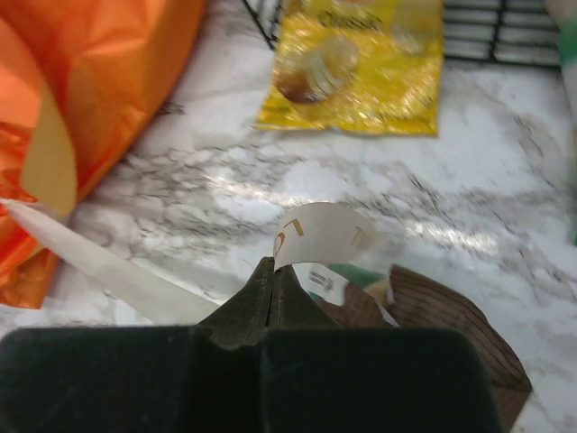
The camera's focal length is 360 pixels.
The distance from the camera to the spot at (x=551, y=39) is 30 centimeters.
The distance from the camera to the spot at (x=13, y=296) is 39 centimeters.
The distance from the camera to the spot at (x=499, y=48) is 31 centimeters.
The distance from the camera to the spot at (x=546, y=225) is 30 centimeters.
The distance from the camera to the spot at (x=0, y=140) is 34 centimeters.
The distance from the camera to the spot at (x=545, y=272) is 30 centimeters.
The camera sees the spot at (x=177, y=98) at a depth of 41 centimeters.
